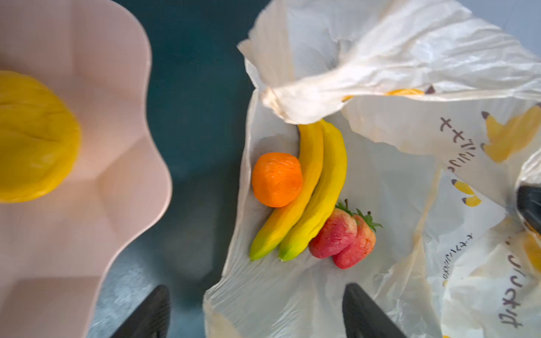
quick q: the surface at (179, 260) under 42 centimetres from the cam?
Yep.

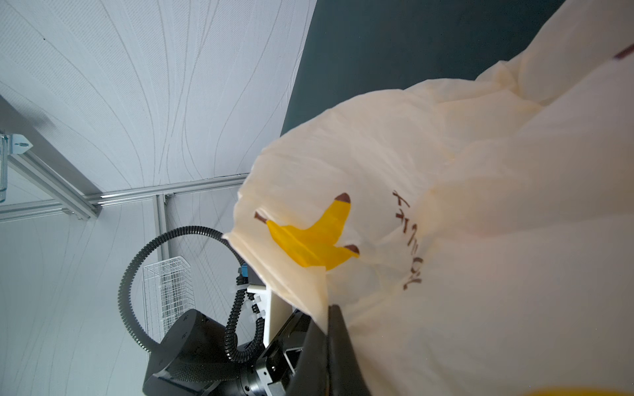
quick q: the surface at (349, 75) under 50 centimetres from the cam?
Yep.

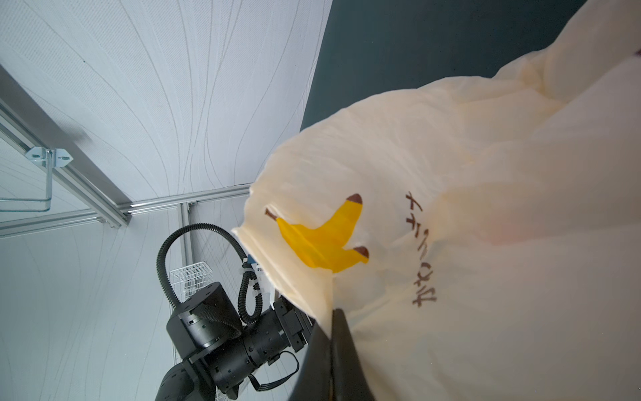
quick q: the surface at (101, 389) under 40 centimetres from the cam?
Nope.

